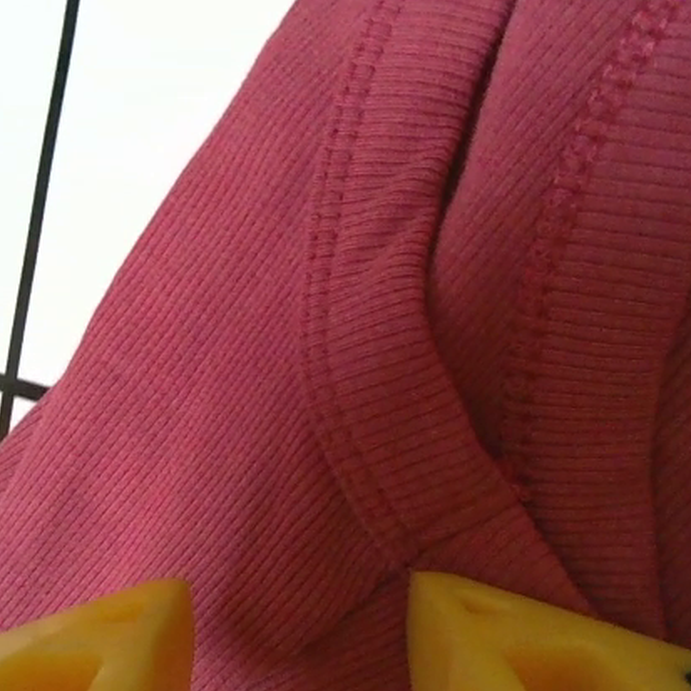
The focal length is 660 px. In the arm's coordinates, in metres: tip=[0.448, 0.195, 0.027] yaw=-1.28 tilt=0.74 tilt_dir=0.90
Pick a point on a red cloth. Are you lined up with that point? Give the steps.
Red cloth: pixel (469, 305)
Spot straight below the gripper: (316, 601)
Error right in the picture ≈ 0.025 m
Error up in the picture ≈ 0.042 m
Picture right, in the arm's axes = (cos(yaw), sin(yaw)) = (cos(-1.28), sin(-1.28)) = (0.287, -0.958)
Picture up, in the arm's axes = (-sin(yaw), cos(yaw)) = (0.958, 0.287)
Move = error right × picture right + error up × picture up = 0.025 × (0.287, -0.958) + 0.042 × (0.958, 0.287) = (0.047, -0.012) m
Goal = tip + move = (0.448, 0.195) + (0.047, -0.012) = (0.495, 0.183) m
Length of the move = √(0.047² + (-0.012)²) = 0.049 m
Lined up (within 0.02 m)? 0.049 ≥ 0.02, so no
